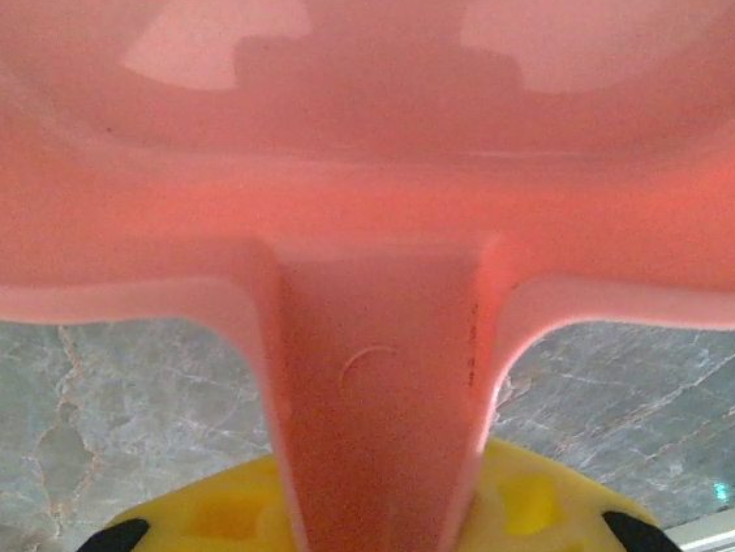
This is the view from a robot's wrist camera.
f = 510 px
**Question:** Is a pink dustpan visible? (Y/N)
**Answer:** Y

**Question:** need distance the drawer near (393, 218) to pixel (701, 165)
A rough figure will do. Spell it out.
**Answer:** no drawer in view

